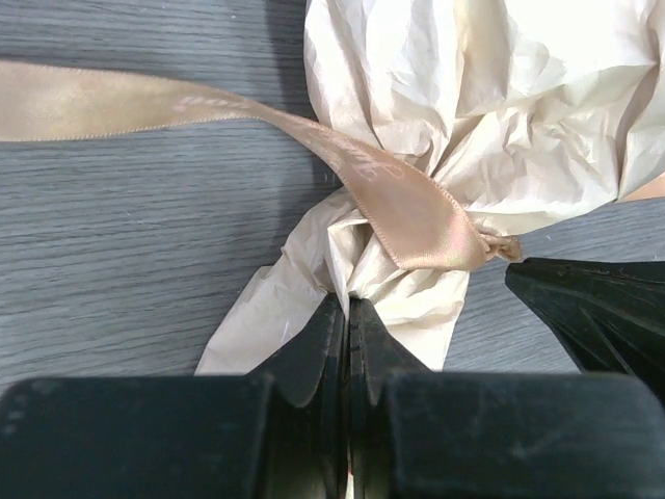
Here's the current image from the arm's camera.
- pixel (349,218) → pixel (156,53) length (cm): 7.7
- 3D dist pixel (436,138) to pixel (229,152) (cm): 6.9
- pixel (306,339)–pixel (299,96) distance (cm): 9.2
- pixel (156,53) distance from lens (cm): 13.7
